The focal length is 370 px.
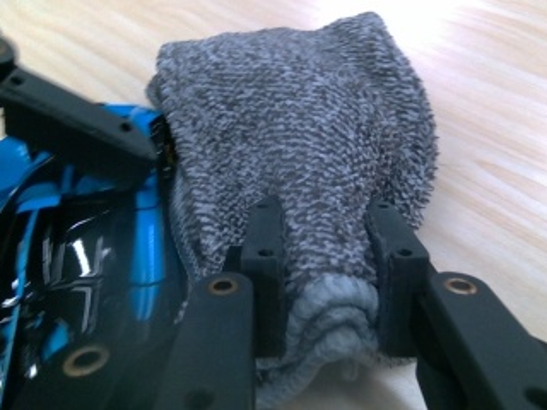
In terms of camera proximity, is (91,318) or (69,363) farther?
(91,318)

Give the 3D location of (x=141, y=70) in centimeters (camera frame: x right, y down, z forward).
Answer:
(-6.6, -6.8, 18.9)

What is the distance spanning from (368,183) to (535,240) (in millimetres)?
75

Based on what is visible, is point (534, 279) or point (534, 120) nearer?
point (534, 279)

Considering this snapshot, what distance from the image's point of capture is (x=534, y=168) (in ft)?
0.445

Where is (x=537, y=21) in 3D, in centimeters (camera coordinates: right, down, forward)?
(13.2, -9.2, 17.9)

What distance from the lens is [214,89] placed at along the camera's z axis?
0.379 feet

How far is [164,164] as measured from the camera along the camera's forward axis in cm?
11.6

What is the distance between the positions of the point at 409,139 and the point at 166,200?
2.81 inches

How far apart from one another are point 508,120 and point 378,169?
9.4cm

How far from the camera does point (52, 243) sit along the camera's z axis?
0.100 m

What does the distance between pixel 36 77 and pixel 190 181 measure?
0.157 ft

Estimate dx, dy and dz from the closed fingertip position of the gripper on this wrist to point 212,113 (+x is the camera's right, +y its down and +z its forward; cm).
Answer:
(-3.1, -3.4, 0.0)

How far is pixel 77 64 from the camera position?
19.7cm

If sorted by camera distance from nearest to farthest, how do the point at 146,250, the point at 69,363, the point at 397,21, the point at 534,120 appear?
the point at 69,363
the point at 146,250
the point at 534,120
the point at 397,21

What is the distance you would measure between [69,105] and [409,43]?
0.154m

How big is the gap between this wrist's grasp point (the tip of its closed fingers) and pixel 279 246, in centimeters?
4.2

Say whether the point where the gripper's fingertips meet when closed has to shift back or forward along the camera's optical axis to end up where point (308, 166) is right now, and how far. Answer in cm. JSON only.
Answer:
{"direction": "back", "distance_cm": 2.5}

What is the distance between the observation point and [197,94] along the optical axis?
4.65 inches

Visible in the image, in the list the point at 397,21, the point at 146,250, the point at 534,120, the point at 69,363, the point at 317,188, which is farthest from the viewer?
the point at 397,21

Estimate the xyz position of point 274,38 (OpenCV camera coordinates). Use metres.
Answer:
(0.000, -0.054, 0.121)

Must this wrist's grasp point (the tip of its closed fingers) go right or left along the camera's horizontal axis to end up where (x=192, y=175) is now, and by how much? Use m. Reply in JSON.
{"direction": "left", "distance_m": 0.035}

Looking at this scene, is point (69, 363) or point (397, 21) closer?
point (69, 363)

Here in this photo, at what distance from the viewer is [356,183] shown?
0.282ft

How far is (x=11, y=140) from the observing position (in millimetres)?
137

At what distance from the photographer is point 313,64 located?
102 millimetres
